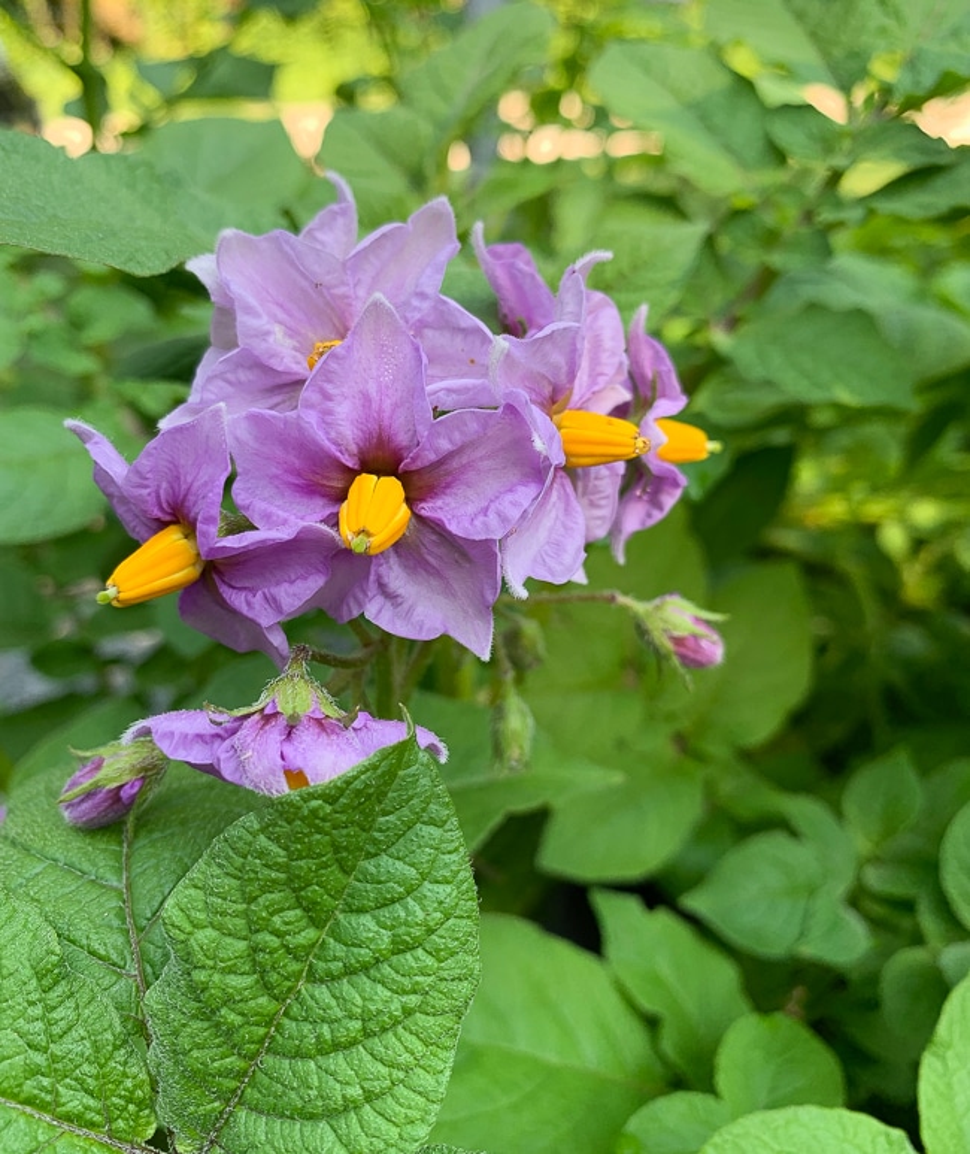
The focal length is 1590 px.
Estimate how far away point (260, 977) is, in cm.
13.2
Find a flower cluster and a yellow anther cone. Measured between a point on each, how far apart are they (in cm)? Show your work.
Flower cluster: pixel (391, 436), depth ≈ 14.8 cm
Yellow anther cone: pixel (154, 569), depth ≈ 14.9 cm
Gap in the image plane ≈ 2.5 cm
Depth gap = 14.9 - 14.8 = 0.1 cm
Straight-line distance = √(gap in the image plane² + depth gap²) = √(2.5² + 0.1²) = 2.5 cm
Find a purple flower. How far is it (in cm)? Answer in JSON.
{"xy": [566, 396], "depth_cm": 15.8}
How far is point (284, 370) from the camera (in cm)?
15.9
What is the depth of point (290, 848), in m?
0.130
